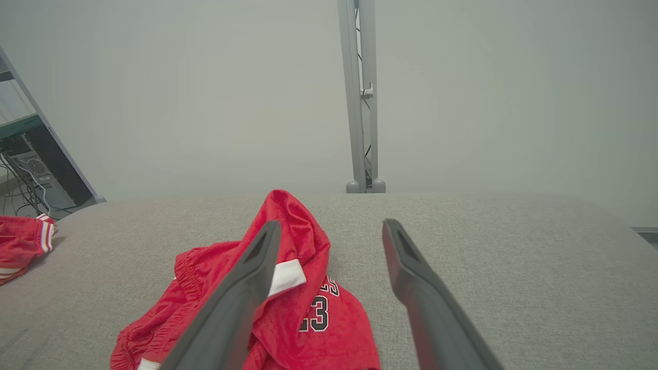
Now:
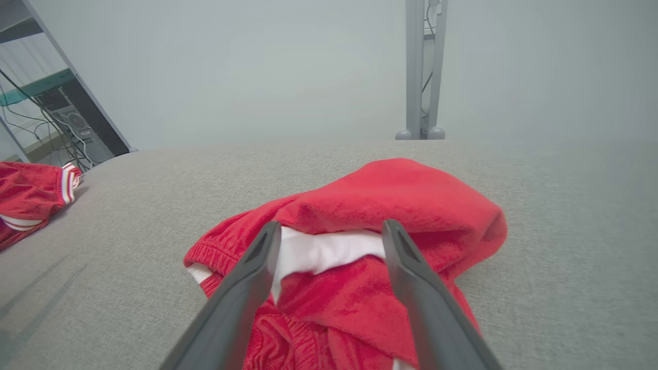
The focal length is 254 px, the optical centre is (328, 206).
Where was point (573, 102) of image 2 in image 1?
[478, 159]
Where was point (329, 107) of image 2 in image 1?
[289, 162]
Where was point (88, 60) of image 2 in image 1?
[63, 115]
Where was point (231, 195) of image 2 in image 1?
[202, 242]
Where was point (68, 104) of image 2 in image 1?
[29, 149]
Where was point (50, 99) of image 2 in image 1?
[10, 145]
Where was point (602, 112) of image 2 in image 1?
[501, 166]
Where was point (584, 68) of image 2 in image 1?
[481, 135]
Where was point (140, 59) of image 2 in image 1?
[116, 117]
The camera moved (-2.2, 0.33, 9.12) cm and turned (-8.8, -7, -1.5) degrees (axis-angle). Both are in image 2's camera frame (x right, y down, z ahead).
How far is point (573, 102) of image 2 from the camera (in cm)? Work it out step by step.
Match in image 1: (478, 159)
Lens distortion: too large to triangulate
Estimated depth ≈ 48.6 cm
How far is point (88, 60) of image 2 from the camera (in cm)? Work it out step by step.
Match in image 1: (63, 115)
Lens distortion: too large to triangulate
Estimated depth ≈ 70.8 cm
